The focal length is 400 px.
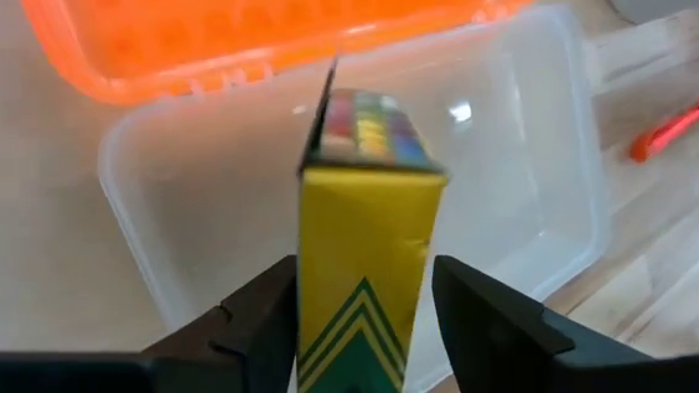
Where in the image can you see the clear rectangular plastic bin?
[534,215]

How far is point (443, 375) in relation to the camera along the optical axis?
221 mm

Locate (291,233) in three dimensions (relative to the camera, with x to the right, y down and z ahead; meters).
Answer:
(-0.026, 0.016, 0.176)

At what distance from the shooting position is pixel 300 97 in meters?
0.179

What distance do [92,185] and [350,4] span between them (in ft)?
0.445

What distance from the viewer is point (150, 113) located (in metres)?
0.150

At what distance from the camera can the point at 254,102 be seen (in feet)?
0.553

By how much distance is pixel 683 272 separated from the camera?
34.7 cm

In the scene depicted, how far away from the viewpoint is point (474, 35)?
0.231 metres

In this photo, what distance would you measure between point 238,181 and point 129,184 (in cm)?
4.1

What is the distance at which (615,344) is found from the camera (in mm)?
63

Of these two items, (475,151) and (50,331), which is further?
(475,151)

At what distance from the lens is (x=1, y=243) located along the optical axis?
0.437ft

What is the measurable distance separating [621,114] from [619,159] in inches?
1.31

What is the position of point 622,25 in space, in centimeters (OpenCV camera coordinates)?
(20.1, -12.6, 30.1)

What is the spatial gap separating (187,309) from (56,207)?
0.060 meters

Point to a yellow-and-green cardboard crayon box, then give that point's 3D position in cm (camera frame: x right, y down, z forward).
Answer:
(366, 288), at (0.3, 1.8, 7.7)

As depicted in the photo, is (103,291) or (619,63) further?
(619,63)

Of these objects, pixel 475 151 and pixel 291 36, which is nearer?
pixel 291 36
